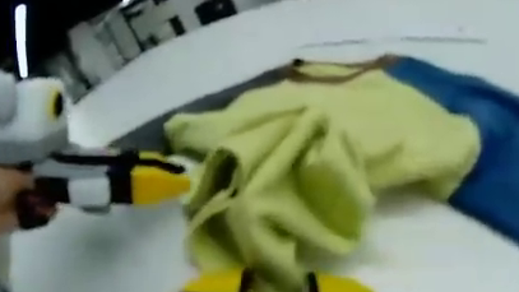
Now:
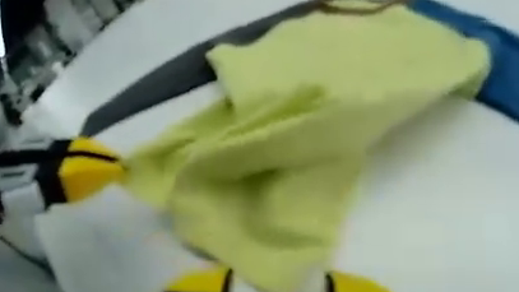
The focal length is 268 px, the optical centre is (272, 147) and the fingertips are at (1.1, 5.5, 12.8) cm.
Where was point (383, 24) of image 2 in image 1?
[356, 93]
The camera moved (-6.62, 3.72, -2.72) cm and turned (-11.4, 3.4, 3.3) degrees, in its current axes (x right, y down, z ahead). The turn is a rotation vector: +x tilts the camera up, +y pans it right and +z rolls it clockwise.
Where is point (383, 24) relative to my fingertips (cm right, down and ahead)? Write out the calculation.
Match in image 1: (356, 93)
Lens distortion: too large to triangulate
Depth by eye: about 25.4 cm
Right of the camera: about 12.1 cm
Down from the camera: about -13.4 cm
From the fingertips = (right, down, depth) - fingertips = (12.1, -13.4, 25.4) - (1.1, 5.5, 12.8) = (11.0, -18.9, 12.6) cm
Is that point where the fingertips would close? no
